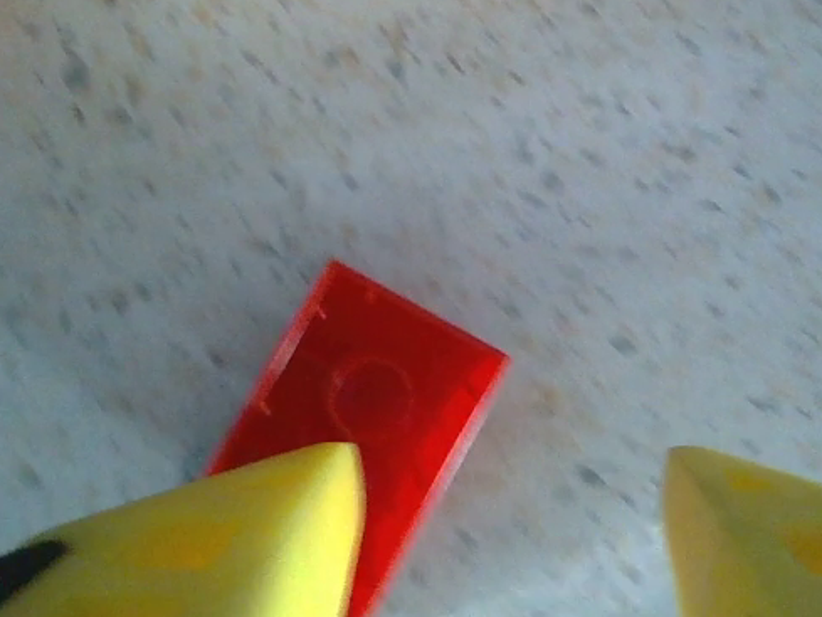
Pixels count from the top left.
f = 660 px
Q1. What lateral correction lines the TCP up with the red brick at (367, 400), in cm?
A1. Laterally, the red brick at (367, 400) lies away from the gripper tips by 2.1 centimetres to the left.

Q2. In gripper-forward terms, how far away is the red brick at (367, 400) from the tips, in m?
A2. The forward distance from the fingertips along the tool axis to the red brick at (367, 400) is 0.006 metres.

